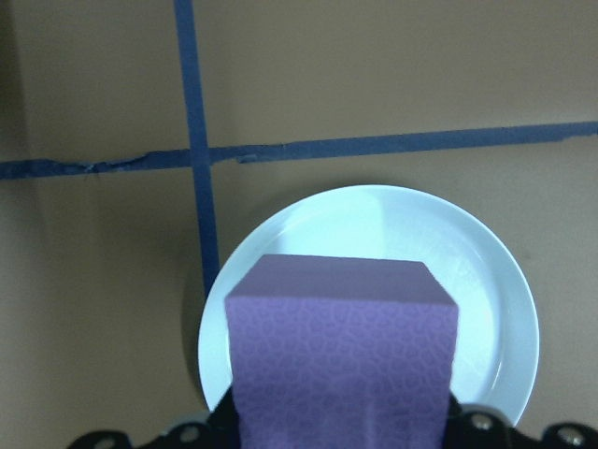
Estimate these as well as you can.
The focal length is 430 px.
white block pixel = Not found.
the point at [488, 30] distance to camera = 0.237 m.
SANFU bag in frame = False.
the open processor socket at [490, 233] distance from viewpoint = Open processor socket not found.
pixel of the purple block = [342, 347]
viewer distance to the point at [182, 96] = 0.240 m.
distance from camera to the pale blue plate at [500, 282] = 0.248 m.
